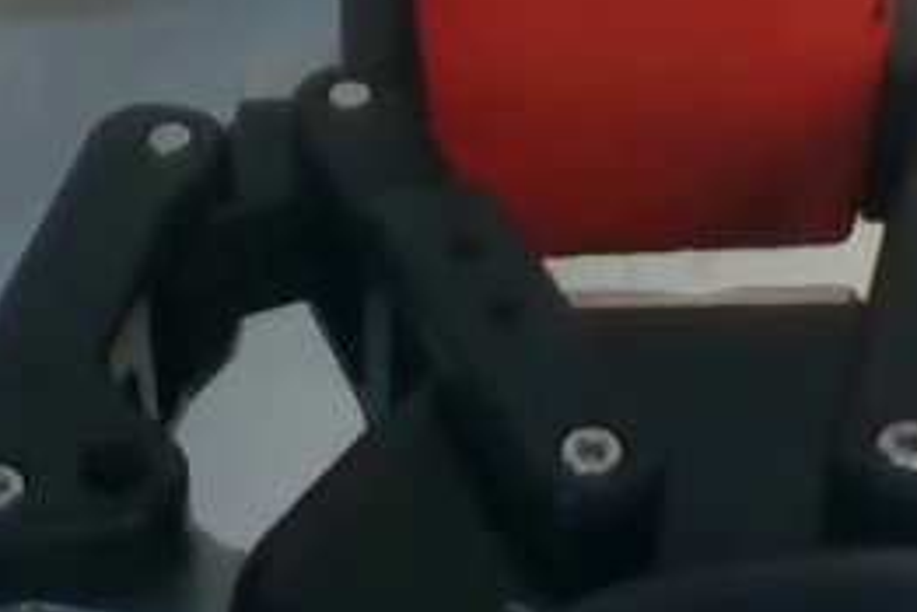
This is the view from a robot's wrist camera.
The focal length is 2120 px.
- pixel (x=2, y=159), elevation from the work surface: 0.0 centimetres
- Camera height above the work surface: 31.4 centimetres
